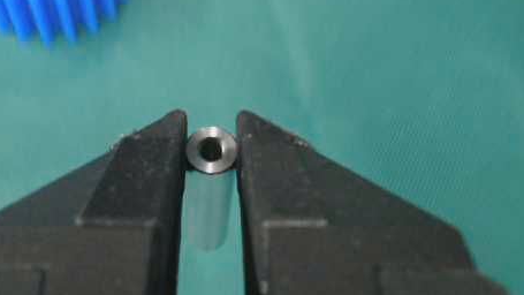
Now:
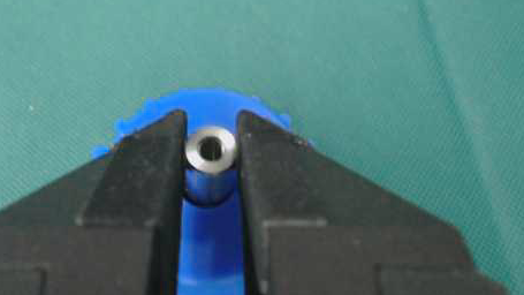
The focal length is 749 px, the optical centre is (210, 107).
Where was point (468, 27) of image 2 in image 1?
out of view
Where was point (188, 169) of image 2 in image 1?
moved
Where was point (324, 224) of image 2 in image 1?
on the gripper
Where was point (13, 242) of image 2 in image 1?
on the gripper
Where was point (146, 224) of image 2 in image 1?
on the gripper
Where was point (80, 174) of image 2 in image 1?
on the gripper
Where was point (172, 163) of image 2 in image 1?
on the gripper
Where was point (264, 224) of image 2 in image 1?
on the gripper
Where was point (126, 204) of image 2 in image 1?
on the gripper
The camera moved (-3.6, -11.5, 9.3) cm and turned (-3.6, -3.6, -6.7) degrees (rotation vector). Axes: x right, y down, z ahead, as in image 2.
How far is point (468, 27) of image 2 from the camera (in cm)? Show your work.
Match in image 1: out of view, so can't triangulate
Depth by eye ~ 24.8 cm
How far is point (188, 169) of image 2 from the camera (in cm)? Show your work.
Match in image 1: it moved, so can't triangulate
Depth by eye ~ 14.5 cm
